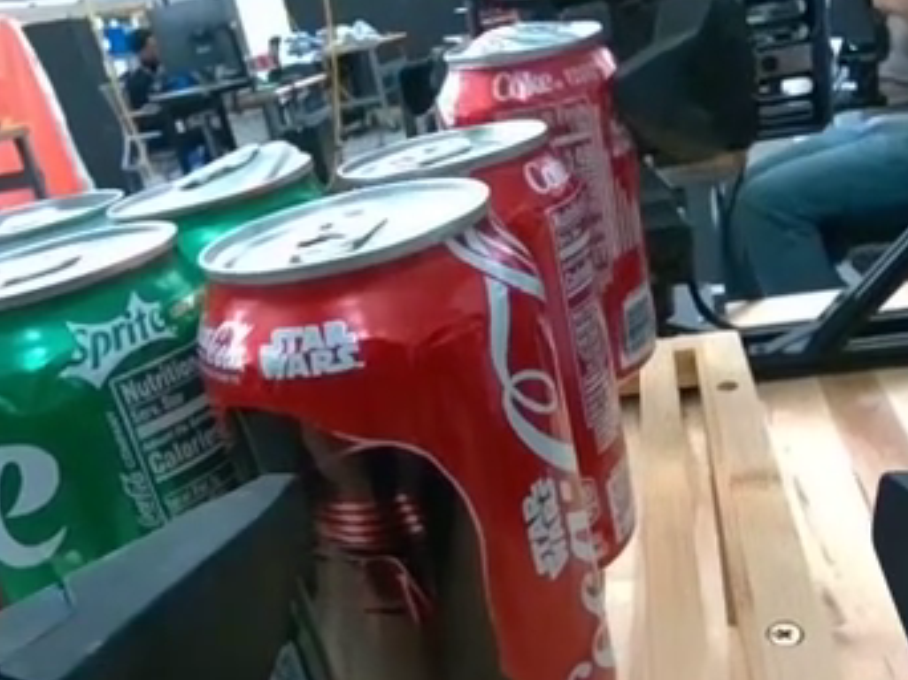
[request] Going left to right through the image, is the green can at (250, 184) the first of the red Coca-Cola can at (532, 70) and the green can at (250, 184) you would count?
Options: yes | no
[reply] yes
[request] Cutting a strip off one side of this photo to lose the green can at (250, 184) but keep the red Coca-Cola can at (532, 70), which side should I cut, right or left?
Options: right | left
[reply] left
